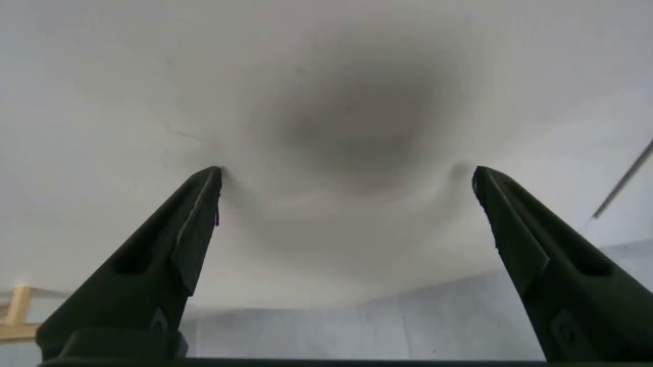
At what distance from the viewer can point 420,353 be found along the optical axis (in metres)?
0.63

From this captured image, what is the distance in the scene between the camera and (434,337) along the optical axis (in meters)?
0.62

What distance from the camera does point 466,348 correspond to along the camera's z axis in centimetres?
59.2

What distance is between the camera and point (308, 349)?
74.9 centimetres

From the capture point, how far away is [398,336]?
25.86 inches

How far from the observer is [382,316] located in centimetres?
68.6

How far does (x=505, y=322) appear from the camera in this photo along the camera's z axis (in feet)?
1.88

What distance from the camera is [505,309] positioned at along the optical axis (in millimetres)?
580

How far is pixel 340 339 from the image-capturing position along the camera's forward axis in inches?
28.17
